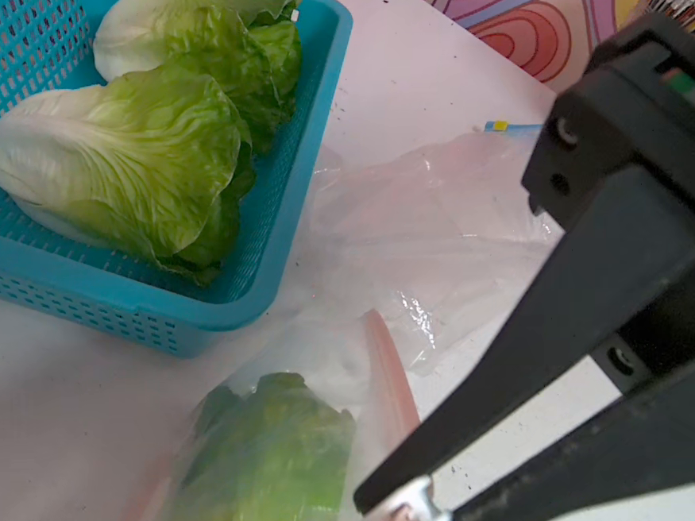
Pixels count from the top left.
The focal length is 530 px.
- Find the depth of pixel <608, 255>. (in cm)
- 10.6 cm.
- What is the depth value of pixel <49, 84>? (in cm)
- 43.5 cm.
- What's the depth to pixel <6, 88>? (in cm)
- 38.7 cm.
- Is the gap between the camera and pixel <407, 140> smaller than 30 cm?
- No.
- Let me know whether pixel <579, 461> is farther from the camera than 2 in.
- Yes.
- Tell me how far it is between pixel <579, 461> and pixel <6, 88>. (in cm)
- 44.6 cm.
